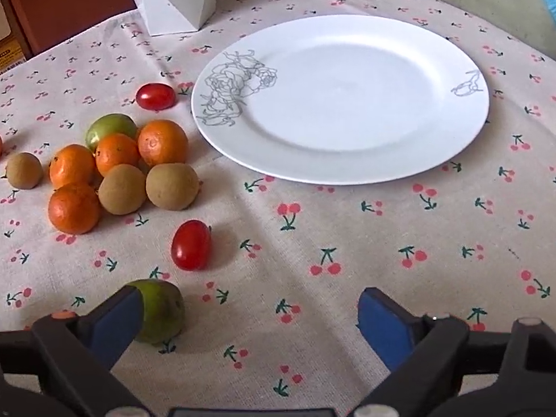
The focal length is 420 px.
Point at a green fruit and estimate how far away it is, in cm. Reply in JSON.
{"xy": [163, 305], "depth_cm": 17.1}
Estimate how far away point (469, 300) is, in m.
0.173
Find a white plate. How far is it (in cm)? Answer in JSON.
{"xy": [337, 100], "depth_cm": 27.7}
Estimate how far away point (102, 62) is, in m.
0.391
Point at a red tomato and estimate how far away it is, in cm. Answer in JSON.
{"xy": [192, 244], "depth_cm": 20.2}
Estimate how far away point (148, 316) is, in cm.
16.8
